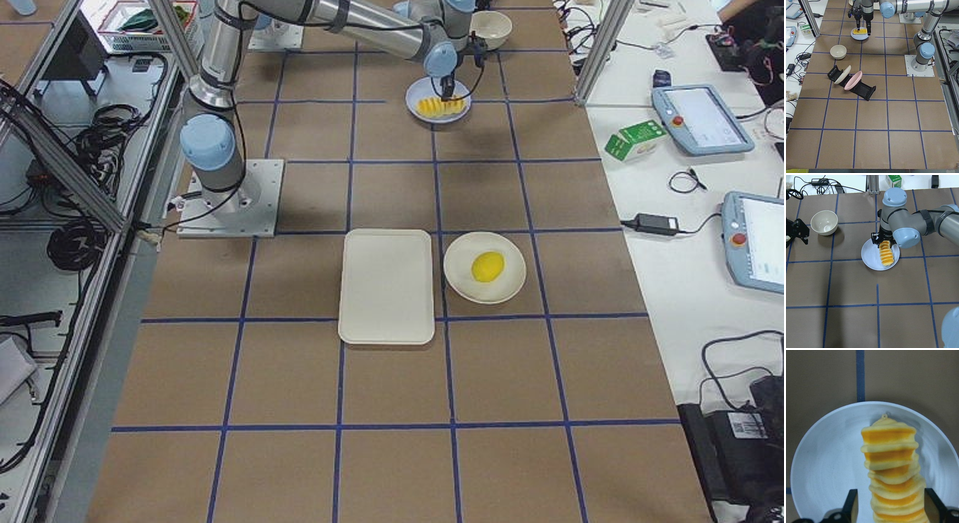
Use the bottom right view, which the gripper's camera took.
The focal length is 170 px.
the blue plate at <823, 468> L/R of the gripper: Left
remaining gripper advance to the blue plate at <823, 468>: 6.1 centimeters
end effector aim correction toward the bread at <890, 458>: Left 0.0 centimeters / up 3.4 centimeters
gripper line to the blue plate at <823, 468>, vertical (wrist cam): Up 0.9 centimeters
